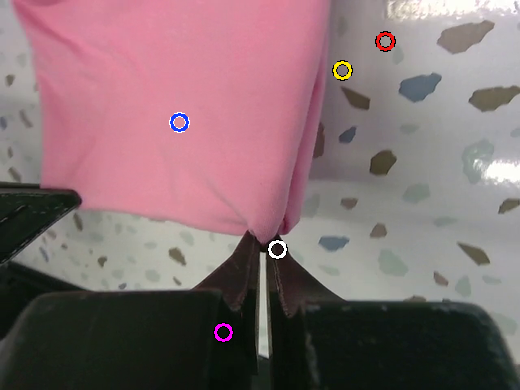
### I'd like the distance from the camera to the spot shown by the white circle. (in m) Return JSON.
{"answer_m": 0.114}

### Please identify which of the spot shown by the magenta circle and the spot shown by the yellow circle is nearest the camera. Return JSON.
{"answer": "spot shown by the magenta circle"}

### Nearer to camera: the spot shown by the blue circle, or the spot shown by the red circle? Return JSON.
{"answer": "spot shown by the red circle"}

